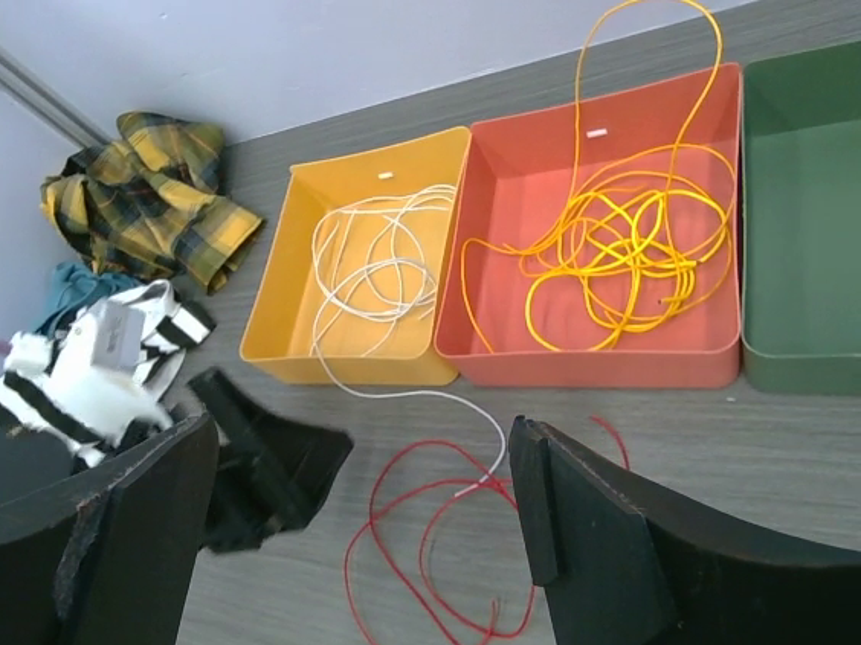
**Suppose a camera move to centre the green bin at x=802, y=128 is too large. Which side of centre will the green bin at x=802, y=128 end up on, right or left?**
left

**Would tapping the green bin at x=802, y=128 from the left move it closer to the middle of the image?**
no

